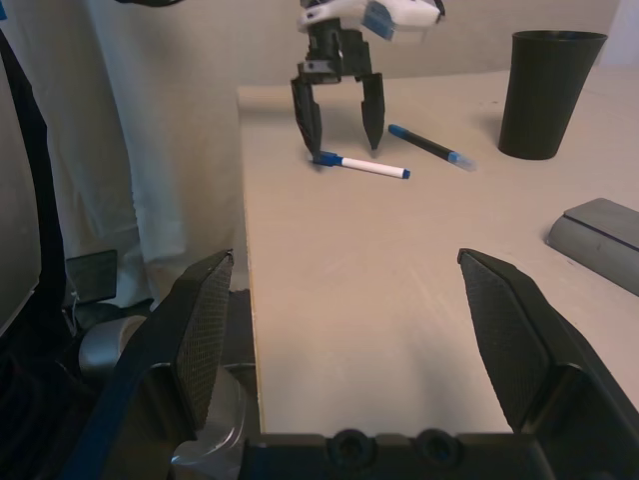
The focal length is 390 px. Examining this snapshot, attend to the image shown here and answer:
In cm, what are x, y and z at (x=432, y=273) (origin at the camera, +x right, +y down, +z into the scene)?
(8.4, 2.4, 28.0)

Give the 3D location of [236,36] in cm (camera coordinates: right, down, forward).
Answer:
(-17.7, -45.9, 88.3)

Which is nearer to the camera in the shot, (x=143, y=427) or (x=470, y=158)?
(x=143, y=427)

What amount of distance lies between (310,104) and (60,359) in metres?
0.313

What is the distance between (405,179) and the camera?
0.400 metres

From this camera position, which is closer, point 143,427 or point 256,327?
point 143,427

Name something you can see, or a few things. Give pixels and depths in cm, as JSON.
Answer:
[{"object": "pen", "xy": [430, 145], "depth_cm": 45.3}]

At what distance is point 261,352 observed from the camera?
0.225 meters

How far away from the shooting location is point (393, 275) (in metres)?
0.279

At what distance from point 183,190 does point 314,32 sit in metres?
0.736

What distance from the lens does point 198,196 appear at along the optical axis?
41.46 inches

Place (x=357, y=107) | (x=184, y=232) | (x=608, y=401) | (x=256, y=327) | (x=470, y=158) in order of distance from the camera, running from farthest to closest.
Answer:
(x=184, y=232) → (x=357, y=107) → (x=470, y=158) → (x=256, y=327) → (x=608, y=401)

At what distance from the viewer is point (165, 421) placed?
3.22 inches

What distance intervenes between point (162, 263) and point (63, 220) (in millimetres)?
275

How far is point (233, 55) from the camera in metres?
0.903

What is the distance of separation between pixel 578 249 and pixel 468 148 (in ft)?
0.710

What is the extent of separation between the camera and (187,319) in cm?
8.9

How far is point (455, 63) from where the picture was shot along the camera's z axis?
1037mm
